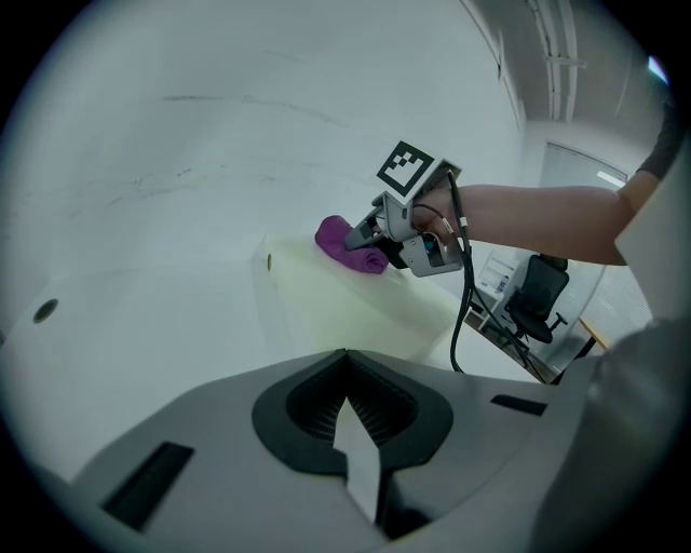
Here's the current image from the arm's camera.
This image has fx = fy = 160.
Point to the purple cloth, then give the depth in cm. -> (334, 237), 29.0 centimeters
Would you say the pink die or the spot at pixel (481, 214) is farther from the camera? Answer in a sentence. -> I can't spot any pink die.
the depth at the spot at pixel (367, 171) (cm)? Answer in a sentence. -> It's 36.3 centimeters away.
